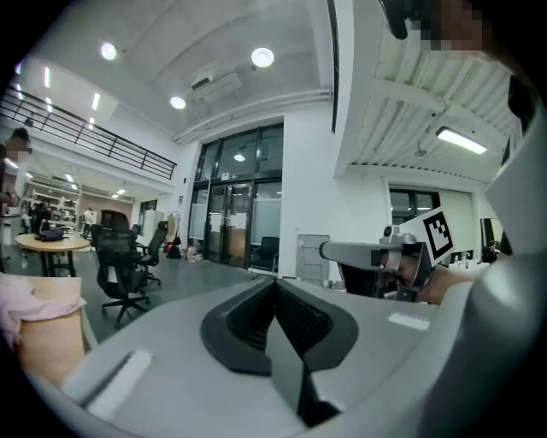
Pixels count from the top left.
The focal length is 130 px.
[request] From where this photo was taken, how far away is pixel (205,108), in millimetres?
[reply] Close to 3738 mm.
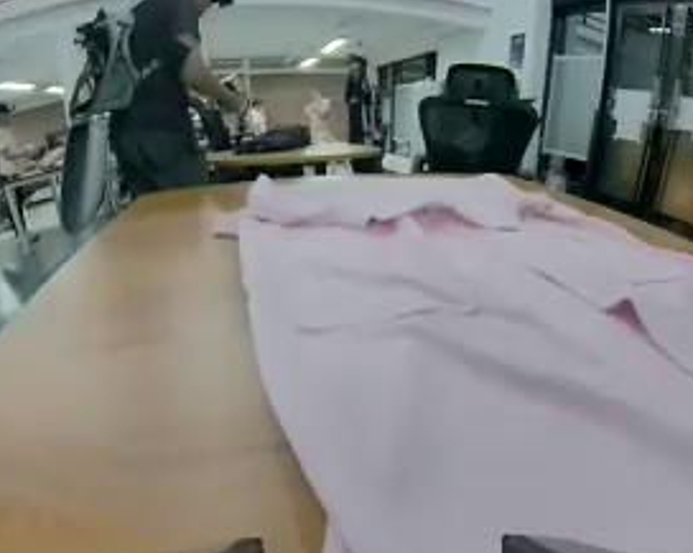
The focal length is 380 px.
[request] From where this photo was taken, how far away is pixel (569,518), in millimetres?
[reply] Close to 125 mm.
